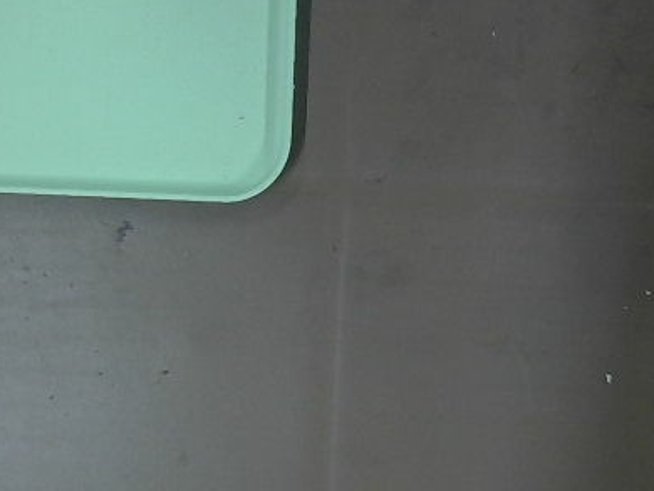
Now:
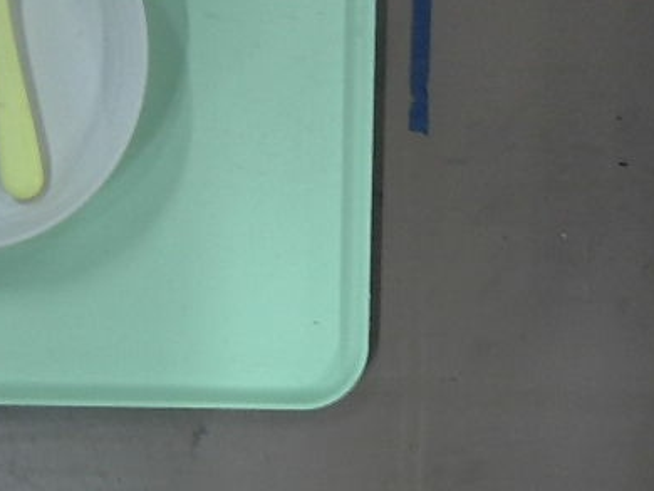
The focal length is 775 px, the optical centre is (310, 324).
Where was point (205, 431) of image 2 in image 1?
[130, 226]
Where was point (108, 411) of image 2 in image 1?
[32, 203]
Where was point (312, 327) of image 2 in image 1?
[237, 121]
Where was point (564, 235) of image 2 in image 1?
[493, 33]
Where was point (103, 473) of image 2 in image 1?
[28, 266]
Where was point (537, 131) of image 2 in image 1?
out of view
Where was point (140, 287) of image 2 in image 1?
[63, 74]
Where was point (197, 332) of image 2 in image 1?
[121, 123]
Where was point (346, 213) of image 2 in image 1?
[272, 2]
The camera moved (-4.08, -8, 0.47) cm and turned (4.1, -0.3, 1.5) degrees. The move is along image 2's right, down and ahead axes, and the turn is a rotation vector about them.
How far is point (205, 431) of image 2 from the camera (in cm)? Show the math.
In image 1: (130, 226)
Lens distortion: small
Corrected for the turn = (130, 226) rotated by (-4.1, 0.3, -1.5) degrees = (134, 287)
Shift in y = 287 - 431 = -144 px
Pixels from centre = 287 - 324 = -37 px
Depth = (focal length * move down - pixels from centre * move ahead) / shift = (775 * (-8) - (-37) * 0.47) / (-144) = (-6200 - (-17.39)) / (-144) = -6182.61 / (-144) = 42.9 cm
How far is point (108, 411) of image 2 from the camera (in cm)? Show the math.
In image 1: (32, 203)
Lens distortion: small
Corrected for the turn = (32, 203) rotated by (-4.1, 0.3, -1.5) degrees = (37, 267)
Shift in y = 267 - 411 = -144 px
Pixels from centre = 267 - 324 = -57 px
Depth = (focal length * move down - pixels from centre * move ahead) / shift = (775 * (-8) - (-57) * 0.47) / (-144) = (-6200 - (-26.79)) / (-144) = -6173.21 / (-144) = 42.9 cm
